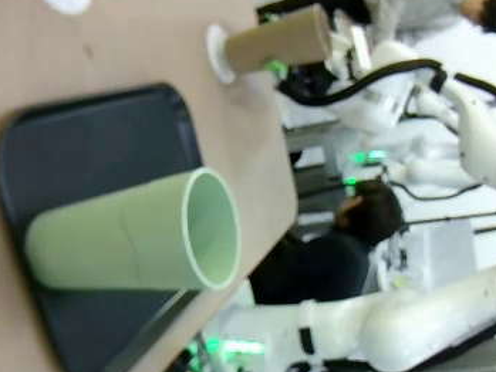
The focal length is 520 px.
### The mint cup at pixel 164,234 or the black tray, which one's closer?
mint cup

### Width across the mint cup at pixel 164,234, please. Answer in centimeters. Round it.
7

